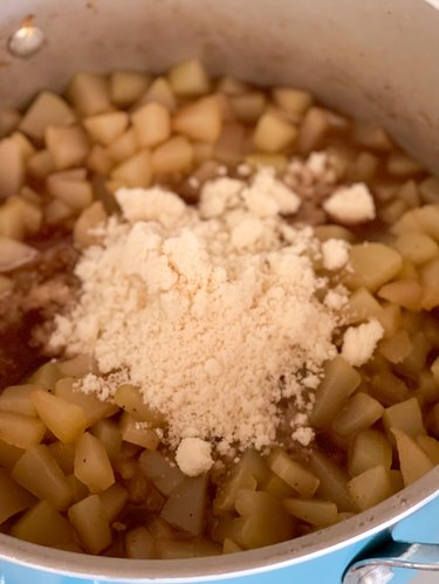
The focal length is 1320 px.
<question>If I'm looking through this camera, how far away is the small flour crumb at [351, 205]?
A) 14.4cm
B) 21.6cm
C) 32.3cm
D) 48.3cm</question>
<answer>D)</answer>
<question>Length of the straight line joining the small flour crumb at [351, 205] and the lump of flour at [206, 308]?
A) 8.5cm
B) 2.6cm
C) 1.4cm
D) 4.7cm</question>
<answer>A)</answer>
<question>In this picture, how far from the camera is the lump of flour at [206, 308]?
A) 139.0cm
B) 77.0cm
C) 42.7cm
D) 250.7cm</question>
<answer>C)</answer>
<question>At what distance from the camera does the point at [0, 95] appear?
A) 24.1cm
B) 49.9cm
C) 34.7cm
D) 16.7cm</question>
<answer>B)</answer>
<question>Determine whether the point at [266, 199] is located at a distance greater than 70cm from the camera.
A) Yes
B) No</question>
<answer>B)</answer>
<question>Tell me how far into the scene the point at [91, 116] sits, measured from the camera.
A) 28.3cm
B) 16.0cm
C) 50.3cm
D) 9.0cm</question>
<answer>C)</answer>
